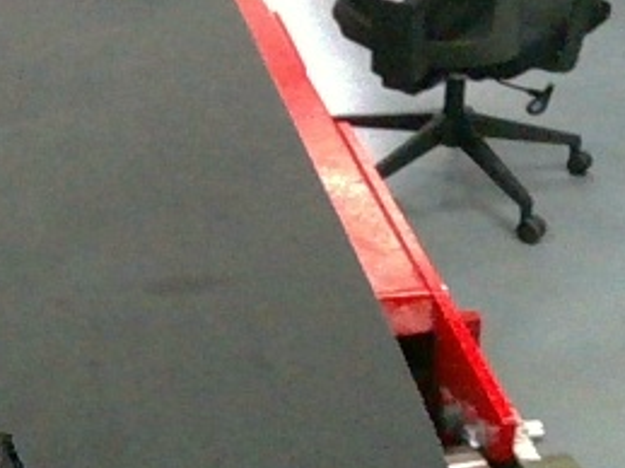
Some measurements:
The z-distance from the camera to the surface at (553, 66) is 80.9 inches.
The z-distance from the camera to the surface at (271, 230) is 23.1 inches.
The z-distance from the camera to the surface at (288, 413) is 17.5 inches.
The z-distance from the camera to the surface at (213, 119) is 29.0 inches.
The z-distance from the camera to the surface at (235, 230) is 23.1 inches.
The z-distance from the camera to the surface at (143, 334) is 19.5 inches.
